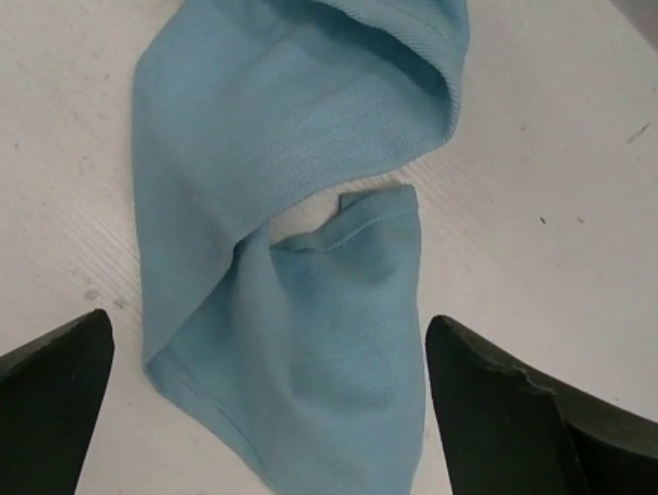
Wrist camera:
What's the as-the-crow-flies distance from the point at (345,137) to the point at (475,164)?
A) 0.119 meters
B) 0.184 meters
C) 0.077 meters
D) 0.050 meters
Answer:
A
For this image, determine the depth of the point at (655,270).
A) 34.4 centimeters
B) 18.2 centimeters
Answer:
A
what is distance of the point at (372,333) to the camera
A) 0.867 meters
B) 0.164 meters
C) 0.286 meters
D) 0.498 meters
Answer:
C
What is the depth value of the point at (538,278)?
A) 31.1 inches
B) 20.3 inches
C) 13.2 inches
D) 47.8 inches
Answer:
C
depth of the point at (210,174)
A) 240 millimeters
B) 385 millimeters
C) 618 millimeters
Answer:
A
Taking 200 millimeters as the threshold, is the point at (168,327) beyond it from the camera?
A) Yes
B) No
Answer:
A
